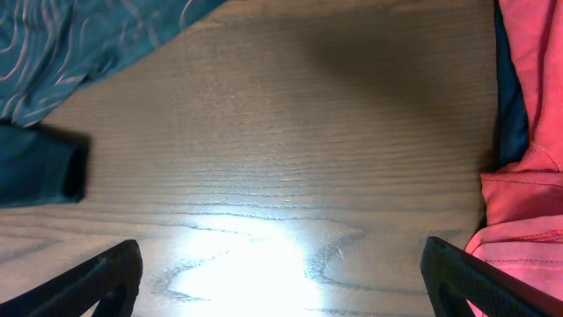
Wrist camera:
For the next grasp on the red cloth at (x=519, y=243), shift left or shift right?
Right.
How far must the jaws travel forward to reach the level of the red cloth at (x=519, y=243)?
Still 8.6 cm.
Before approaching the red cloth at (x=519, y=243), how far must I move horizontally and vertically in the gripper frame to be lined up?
Move 16.9 cm to the right and 6.7 cm down.
